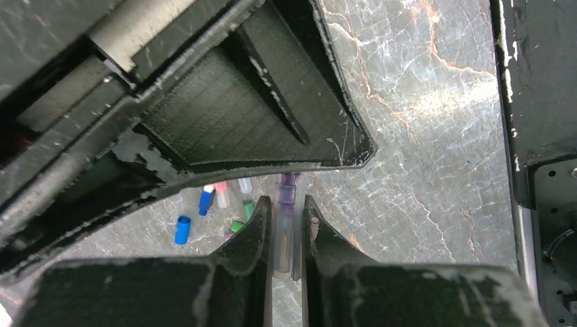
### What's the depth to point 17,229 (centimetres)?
5.9 cm

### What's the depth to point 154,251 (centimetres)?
37.2 cm

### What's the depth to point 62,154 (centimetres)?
5.8 cm

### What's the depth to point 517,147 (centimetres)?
27.7 cm

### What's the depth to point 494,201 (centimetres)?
29.7 cm

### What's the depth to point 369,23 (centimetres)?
25.9 cm

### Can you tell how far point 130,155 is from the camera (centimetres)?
7.2 cm

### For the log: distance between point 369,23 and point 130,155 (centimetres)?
24.8 cm

